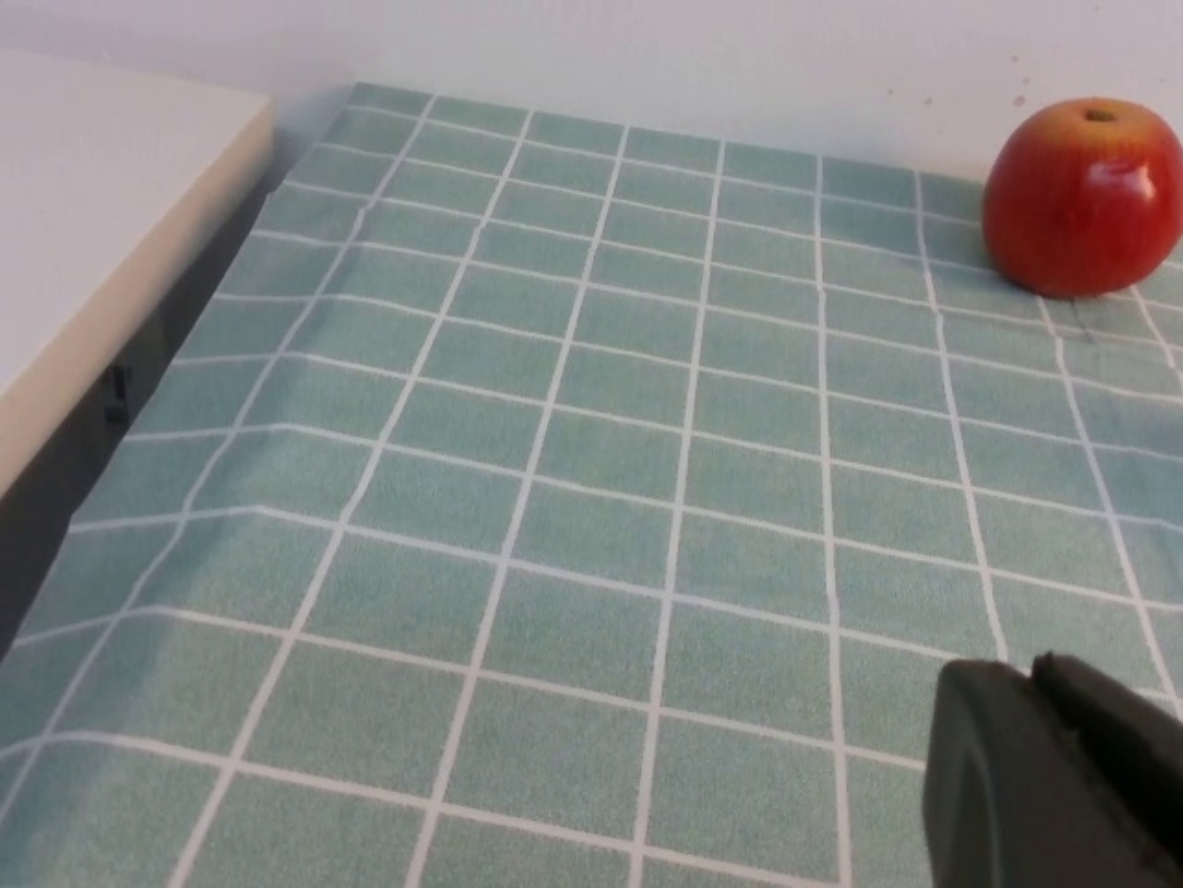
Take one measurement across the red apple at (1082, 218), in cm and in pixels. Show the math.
Real size: about 8.6 cm
Edge pixels: (1082, 100), (1082, 296)
Size in the image = 296 - 100 = 196 px
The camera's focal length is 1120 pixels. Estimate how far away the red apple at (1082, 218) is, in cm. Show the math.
Distance = focal length * real size / size in the image = 1120 * 8.6 / 196 = 49.1 cm
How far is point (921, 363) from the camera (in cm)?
46.7
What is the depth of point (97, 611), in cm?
31.4
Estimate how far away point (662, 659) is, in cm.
32.6
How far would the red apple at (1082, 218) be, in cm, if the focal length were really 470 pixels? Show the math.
Distance = focal length * real size / size in the image = 470 * 8.6 / 196 = 20.6 cm
